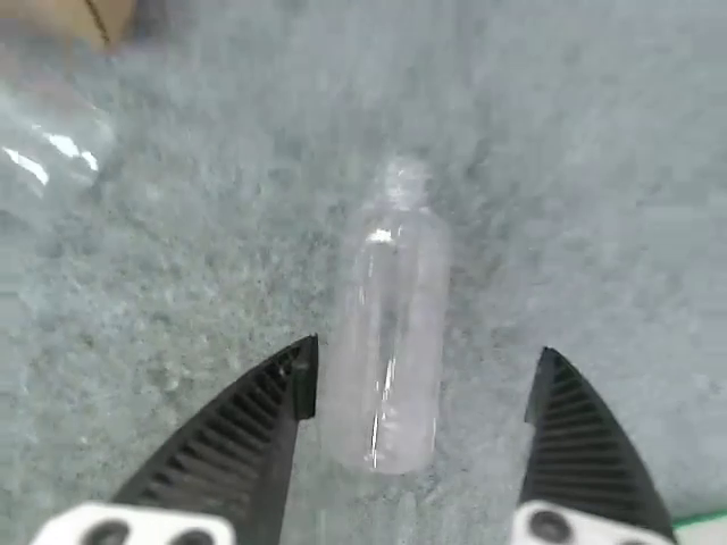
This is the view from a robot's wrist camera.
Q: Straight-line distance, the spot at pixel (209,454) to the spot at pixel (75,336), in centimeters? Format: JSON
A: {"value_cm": 12.6}
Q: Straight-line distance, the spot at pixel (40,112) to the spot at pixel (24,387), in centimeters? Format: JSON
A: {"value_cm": 10.0}
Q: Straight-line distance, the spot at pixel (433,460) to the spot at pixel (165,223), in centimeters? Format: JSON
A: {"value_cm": 15.2}
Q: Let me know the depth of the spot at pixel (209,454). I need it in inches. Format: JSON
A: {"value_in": 3.6}
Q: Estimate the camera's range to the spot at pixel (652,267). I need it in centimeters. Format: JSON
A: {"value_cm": 27.3}
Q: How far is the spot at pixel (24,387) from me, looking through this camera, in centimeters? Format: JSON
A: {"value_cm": 18.3}
